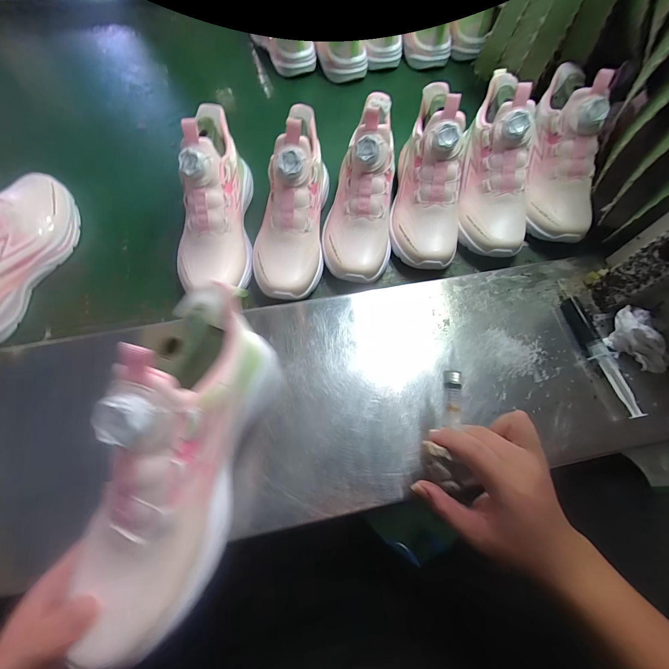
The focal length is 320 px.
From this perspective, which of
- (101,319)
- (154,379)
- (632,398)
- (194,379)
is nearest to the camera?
(154,379)

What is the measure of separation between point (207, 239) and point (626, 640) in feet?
1.70

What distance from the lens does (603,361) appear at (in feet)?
1.14

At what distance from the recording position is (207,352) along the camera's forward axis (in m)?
0.24

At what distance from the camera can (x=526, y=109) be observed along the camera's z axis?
378mm

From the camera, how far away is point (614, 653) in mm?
224

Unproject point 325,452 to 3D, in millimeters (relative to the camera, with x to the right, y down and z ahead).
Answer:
(-9, 120, 321)

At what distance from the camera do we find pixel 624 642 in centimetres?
22.1

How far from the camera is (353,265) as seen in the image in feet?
1.33

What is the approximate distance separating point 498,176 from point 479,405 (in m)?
0.29

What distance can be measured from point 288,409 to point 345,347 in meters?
0.10

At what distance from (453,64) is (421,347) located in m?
0.59

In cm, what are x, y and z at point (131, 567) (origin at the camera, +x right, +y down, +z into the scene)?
(-12.9, 14.8, 20.1)

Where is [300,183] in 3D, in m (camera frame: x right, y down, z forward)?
(-0.040, -0.179, 0.375)

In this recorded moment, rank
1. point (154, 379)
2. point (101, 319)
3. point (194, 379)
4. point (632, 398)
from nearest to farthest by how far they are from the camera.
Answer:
point (154, 379)
point (194, 379)
point (632, 398)
point (101, 319)

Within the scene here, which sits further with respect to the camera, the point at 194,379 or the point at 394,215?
the point at 394,215

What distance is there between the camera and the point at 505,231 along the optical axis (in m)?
0.43

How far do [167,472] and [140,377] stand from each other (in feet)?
0.22

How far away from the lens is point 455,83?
61.0 cm

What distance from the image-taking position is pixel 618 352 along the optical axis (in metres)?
0.36

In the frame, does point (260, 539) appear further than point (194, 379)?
Yes

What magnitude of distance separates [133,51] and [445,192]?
0.68 metres

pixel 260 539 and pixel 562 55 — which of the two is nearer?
pixel 260 539
